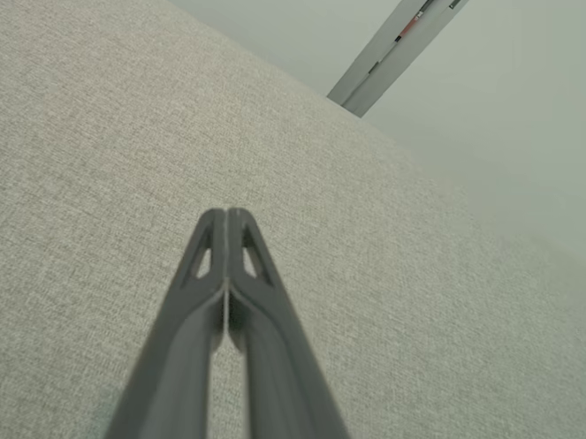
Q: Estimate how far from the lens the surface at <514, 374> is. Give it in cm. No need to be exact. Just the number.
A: 29
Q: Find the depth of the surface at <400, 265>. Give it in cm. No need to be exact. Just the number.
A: 30
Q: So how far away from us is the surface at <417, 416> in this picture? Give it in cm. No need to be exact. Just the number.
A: 23
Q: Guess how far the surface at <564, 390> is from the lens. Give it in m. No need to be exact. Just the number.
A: 0.31
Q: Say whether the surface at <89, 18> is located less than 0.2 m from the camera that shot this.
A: no
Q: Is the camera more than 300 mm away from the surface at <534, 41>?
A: yes
